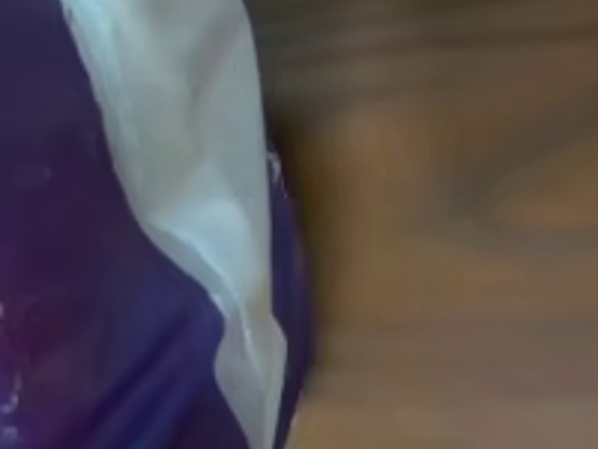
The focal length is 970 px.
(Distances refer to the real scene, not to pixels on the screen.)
The Euclidean distance from the spot at [393, 435] to the spot at [438, 264] measures 2.1 inches.
The depth of the spot at [488, 175] is 11.8 inches.
The distance from the camera to the spot at [438, 264] comes out to 12.0 inches.
The spot at [393, 435] sits 11.9 inches from the camera.
The camera sees the spot at [596, 181] at a depth of 11.3 inches.
A straight line from the spot at [444, 181] to the spot at [596, 181] would be 1.6 inches long.
Between the spot at [557, 43] and the spot at [488, 175], the distance is 1.6 inches.
